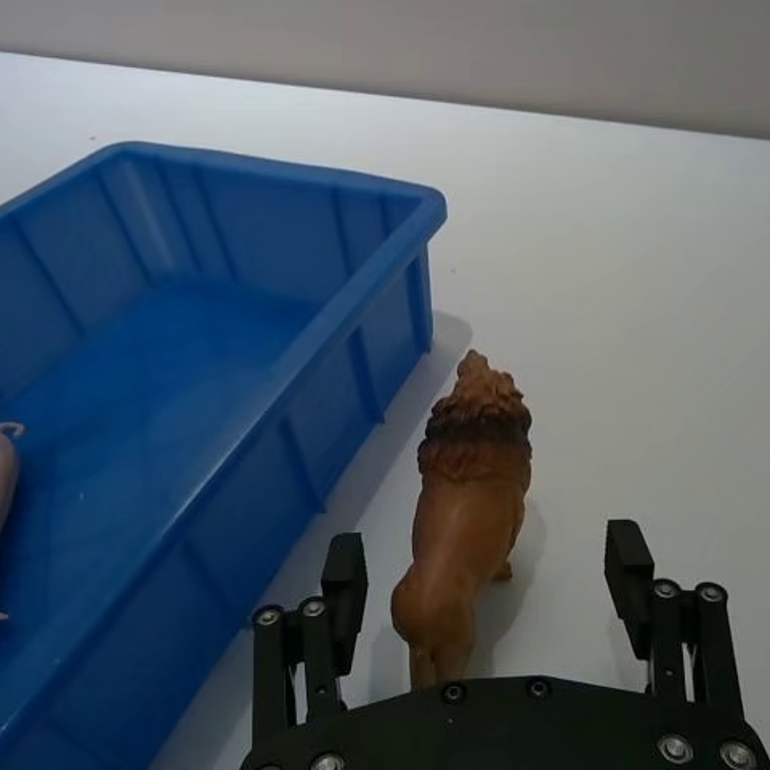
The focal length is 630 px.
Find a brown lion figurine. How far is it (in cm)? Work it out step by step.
Position in the image: (475, 449)
Edge pixels: (415, 513), (518, 532)
Span in the image = √((518 − 415)² + (532 − 513)²) = 105 px
Real span ≈ 3.0 cm
Distance = focal length × real span ÷ span in the image = 630 × 3.0 ÷ 105 = 18.0 cm
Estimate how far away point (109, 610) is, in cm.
13.5
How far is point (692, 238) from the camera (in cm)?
35.4
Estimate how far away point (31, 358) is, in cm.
27.5
